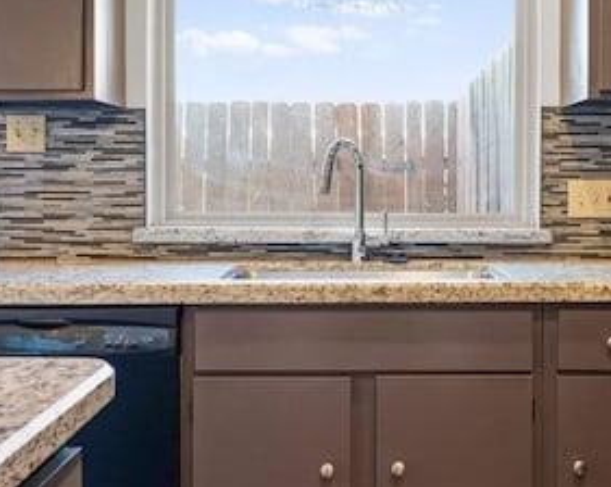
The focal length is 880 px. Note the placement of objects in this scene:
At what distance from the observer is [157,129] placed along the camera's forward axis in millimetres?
2601

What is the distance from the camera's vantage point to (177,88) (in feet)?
8.61

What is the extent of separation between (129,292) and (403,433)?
689 mm

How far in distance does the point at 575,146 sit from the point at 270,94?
2.97ft

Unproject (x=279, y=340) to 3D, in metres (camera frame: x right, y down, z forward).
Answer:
(-0.06, 0.21, 1.99)

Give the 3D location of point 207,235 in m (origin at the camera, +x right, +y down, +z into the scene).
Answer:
(-0.27, -0.02, 2.50)

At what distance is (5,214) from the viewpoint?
8.44 feet

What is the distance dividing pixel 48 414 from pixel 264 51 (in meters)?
1.93

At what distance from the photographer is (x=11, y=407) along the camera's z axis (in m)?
0.85

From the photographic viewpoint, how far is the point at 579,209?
249 cm

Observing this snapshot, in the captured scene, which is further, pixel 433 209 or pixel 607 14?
pixel 433 209

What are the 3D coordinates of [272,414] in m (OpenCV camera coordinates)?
(-0.07, 0.38, 2.00)

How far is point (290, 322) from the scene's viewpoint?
1986 mm

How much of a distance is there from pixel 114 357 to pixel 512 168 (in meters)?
1.28

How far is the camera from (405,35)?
260 cm

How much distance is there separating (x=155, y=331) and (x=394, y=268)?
28.8 inches

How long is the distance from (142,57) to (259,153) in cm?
44

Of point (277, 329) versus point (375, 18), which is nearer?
point (277, 329)

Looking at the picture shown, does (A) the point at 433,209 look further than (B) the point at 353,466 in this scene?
Yes

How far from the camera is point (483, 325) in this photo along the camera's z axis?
6.49 feet

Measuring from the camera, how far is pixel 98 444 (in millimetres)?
1982
